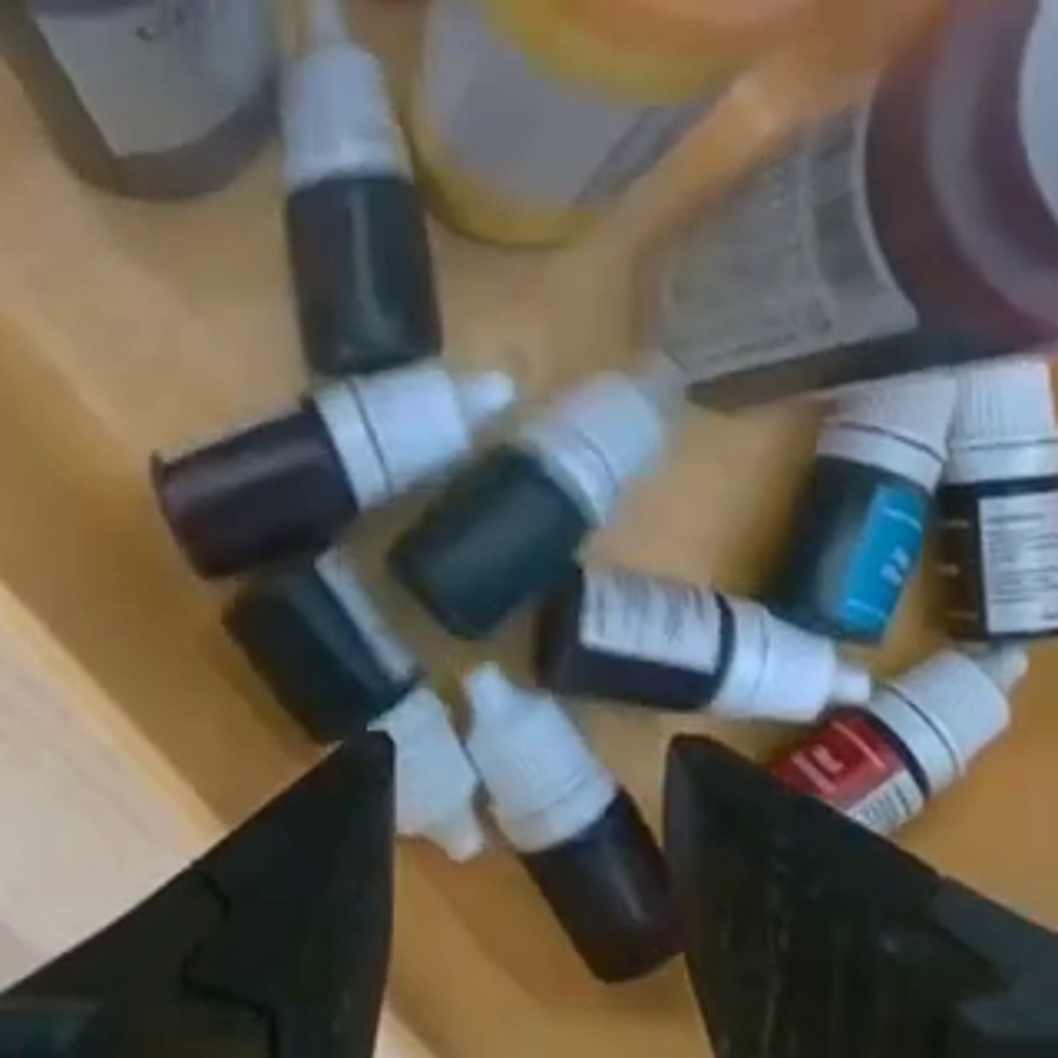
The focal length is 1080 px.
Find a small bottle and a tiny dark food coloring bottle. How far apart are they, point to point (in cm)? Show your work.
Small bottle: pixel (266, 494), depth ≈ 14.3 cm
Tiny dark food coloring bottle: pixel (649, 643), depth ≈ 14.4 cm
Offset in the image plane ≈ 5.5 cm
Depth offset = 14.4 - 14.3 = 0.1 cm
Distance = √(offset in the image plane² + depth offset²) = √(5.5² + 0.1²) = 5.5 cm
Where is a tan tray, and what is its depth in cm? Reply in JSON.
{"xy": [18, 328], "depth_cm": 15.2}
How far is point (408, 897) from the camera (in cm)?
16.1
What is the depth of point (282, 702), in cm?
15.0
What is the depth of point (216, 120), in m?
0.13
